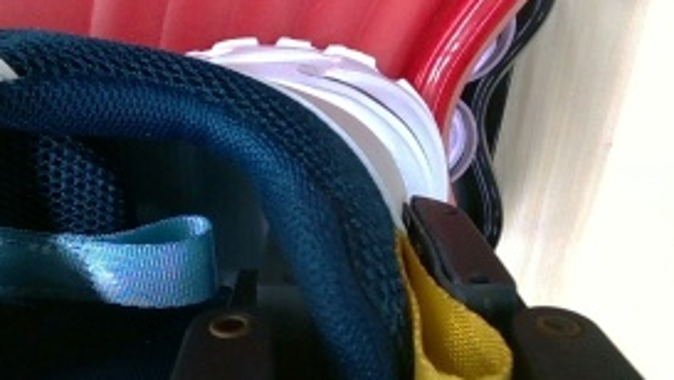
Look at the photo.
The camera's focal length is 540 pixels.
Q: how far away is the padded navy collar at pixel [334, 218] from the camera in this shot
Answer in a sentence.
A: It's about 8.0 centimeters away.
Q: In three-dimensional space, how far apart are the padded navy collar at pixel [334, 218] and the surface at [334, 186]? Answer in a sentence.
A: I get 0.5 centimeters.
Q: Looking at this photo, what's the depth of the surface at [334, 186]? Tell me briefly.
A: 8.2 centimeters.
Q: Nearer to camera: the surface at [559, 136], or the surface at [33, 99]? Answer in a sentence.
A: The surface at [33, 99] is closer to the camera.
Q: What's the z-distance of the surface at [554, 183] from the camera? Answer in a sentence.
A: That's 45.8 centimeters.
